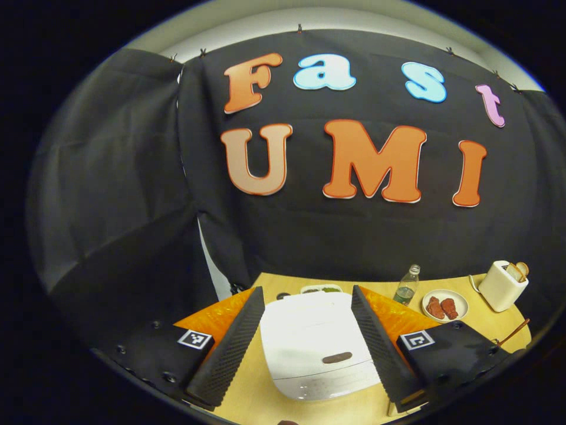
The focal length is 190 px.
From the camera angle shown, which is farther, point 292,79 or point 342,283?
point 342,283

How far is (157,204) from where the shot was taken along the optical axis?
665mm

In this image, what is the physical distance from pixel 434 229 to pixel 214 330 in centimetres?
78.4

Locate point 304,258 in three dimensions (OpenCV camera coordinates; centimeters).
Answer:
(9.2, 23.1, 80.1)

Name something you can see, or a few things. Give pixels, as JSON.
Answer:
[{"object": "white rice cooker", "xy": [315, 345]}]

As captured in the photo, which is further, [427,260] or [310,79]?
[427,260]

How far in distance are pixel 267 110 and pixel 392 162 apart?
0.507 m

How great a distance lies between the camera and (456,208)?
1.625ft

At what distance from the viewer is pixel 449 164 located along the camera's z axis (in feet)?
1.508

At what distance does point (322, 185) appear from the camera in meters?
0.656

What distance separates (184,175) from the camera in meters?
0.832

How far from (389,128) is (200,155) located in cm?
81.9

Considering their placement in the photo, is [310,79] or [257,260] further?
[257,260]

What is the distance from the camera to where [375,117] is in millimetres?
508

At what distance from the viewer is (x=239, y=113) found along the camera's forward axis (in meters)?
0.668

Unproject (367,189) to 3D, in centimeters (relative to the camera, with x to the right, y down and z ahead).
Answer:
(29.0, -9.1, 60.2)

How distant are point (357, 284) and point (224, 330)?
74.0cm

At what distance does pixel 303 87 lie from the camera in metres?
0.549
